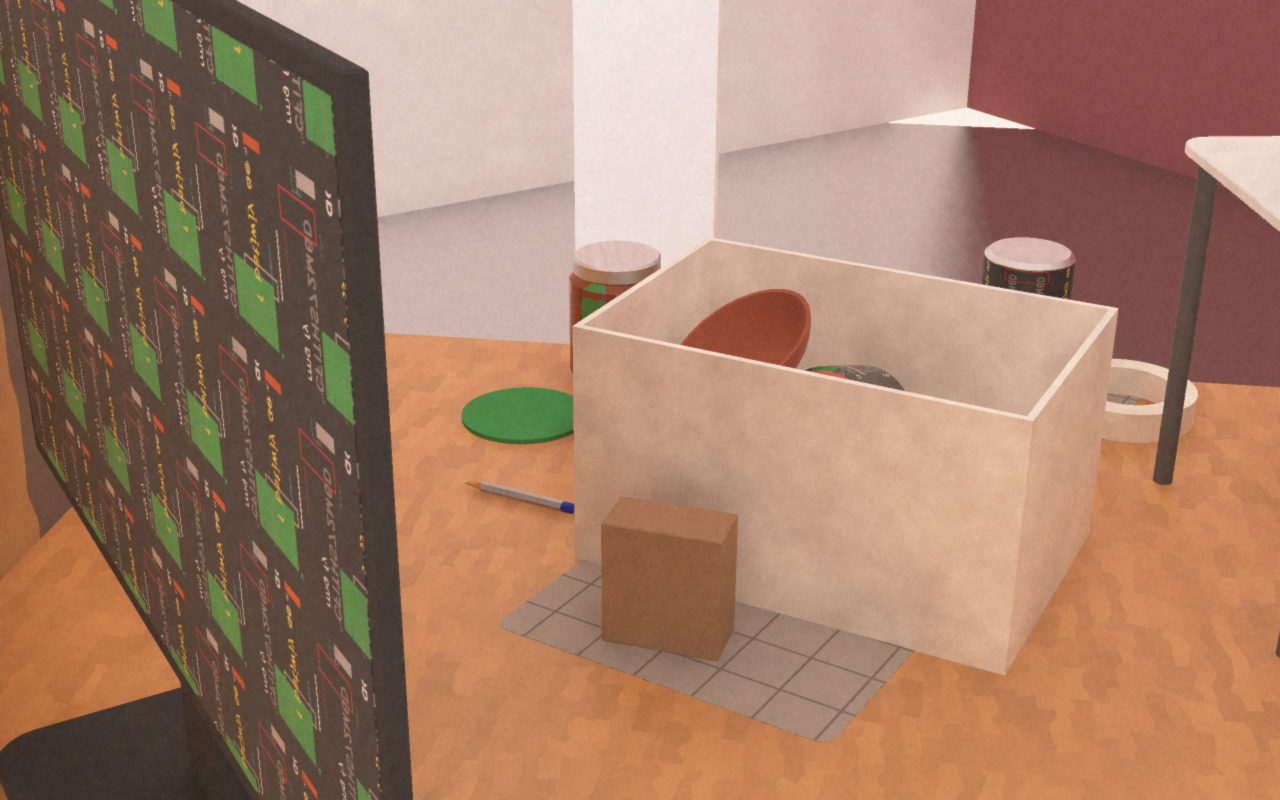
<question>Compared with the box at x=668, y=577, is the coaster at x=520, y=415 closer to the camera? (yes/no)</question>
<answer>No</answer>
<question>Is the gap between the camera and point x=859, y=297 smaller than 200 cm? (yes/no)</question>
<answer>Yes</answer>
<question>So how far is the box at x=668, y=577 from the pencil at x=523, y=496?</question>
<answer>About 22.7 cm</answer>
